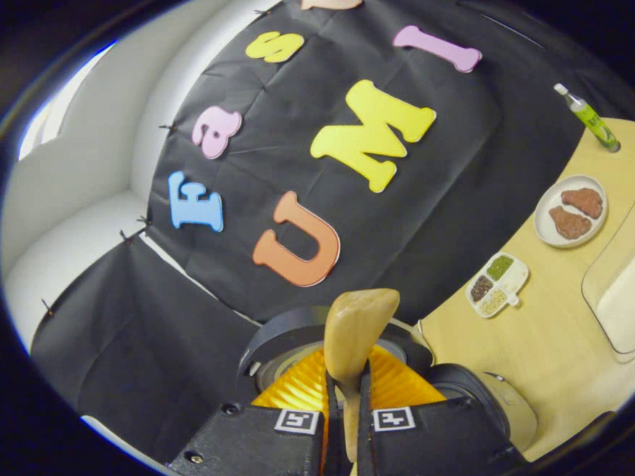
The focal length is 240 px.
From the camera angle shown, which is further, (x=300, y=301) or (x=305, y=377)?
(x=300, y=301)

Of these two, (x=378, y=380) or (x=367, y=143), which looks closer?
(x=378, y=380)

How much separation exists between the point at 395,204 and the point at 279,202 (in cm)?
37.1

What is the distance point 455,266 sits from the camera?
627mm

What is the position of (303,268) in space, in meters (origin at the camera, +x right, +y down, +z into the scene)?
(-0.047, 0.115, 0.778)

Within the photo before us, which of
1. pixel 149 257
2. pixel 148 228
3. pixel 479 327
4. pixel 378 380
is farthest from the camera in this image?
pixel 148 228

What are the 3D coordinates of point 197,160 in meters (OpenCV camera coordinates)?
(-0.488, -0.359, 0.802)

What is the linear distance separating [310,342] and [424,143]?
0.668 m

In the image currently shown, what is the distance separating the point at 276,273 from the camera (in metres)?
0.813

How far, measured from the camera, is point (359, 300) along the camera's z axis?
0.306ft

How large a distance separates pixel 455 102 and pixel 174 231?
4.000 ft

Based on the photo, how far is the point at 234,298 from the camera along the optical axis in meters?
0.886

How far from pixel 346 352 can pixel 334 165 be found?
67.3cm

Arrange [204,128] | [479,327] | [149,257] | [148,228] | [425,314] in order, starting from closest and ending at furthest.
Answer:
[479,327], [425,314], [204,128], [149,257], [148,228]

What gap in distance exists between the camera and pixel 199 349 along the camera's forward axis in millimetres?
705

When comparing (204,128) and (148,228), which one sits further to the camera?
(148,228)

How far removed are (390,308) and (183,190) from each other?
100.8 centimetres

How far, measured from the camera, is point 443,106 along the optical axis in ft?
1.685

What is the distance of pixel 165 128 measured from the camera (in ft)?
2.622

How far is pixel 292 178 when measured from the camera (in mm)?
736

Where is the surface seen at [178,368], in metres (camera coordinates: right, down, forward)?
(-0.535, 0.531, 0.613)

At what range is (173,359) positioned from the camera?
24.83 inches

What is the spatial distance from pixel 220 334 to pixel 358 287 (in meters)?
0.574
